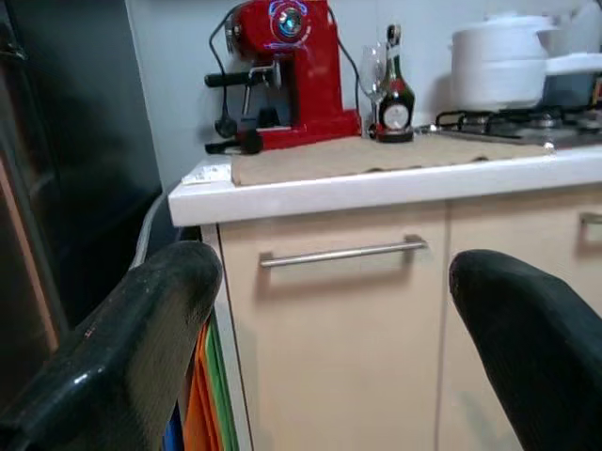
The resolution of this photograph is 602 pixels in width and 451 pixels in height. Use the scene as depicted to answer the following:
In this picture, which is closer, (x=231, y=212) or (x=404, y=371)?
(x=231, y=212)

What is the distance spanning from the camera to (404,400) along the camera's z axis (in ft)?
1.879

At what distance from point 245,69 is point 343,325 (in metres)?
0.668

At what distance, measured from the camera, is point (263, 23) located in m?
0.697

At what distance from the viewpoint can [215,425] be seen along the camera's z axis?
48.4 centimetres

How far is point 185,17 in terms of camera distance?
2.794ft

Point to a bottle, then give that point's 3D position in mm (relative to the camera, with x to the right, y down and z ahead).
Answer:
[395,89], at (202, -301, 853)

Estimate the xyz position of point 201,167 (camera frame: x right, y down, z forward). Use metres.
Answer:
(-0.164, -0.090, 0.610)

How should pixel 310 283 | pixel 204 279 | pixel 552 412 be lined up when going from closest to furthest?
pixel 552 412 → pixel 204 279 → pixel 310 283

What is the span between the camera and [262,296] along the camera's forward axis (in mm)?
478

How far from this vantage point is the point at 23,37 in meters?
0.385

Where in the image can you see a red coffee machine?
(293, 69)

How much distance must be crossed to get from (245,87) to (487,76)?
0.491 m

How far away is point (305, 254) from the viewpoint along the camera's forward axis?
46.2cm

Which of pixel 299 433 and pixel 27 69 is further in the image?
pixel 299 433

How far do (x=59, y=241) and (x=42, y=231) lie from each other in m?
0.030

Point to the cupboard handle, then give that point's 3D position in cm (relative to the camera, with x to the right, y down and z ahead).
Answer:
[340,253], at (4.3, 3.5, 46.1)

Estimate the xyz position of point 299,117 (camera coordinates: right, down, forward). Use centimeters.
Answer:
(-1.0, -21.3, 76.6)

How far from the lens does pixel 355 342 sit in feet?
1.713

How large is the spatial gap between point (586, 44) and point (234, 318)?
3.073ft

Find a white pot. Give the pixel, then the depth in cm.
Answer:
(499, 66), 76.7 cm
